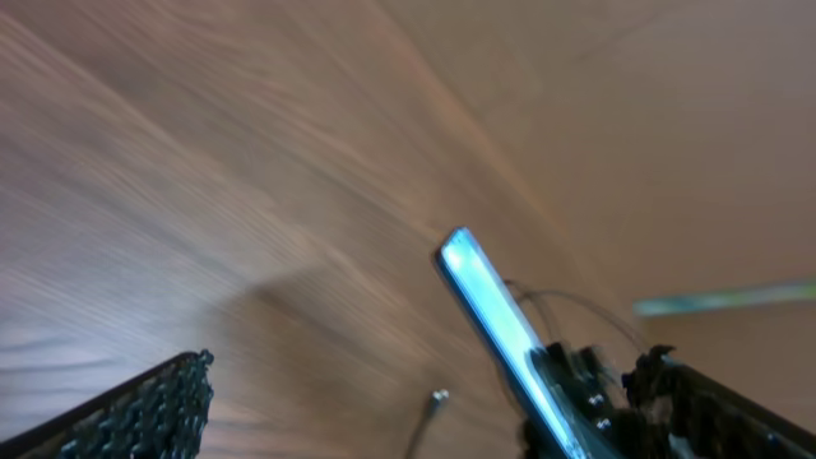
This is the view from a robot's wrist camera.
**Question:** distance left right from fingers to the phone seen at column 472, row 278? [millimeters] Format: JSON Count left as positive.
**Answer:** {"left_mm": -38}

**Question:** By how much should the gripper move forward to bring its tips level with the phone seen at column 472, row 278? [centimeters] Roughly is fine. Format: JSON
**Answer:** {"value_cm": 14}

